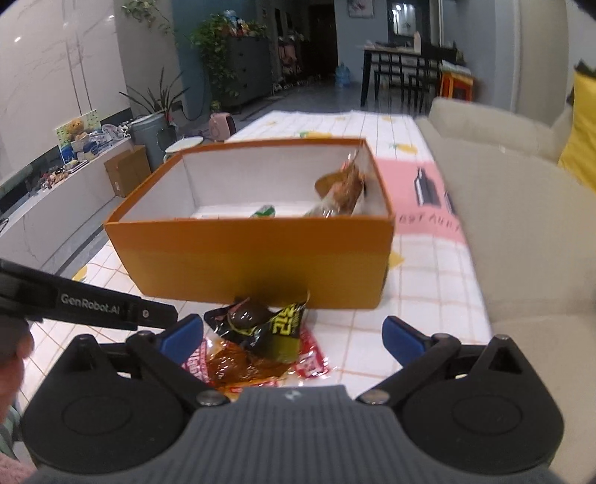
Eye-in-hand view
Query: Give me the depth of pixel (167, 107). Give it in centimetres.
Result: 182.7 centimetres
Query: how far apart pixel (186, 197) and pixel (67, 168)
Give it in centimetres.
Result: 148.8 centimetres
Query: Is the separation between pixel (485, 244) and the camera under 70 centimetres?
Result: yes
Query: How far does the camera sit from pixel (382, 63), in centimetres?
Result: 284.8 centimetres
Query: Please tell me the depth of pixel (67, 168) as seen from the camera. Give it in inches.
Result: 48.2 inches
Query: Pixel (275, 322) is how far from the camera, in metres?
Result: 0.240 metres
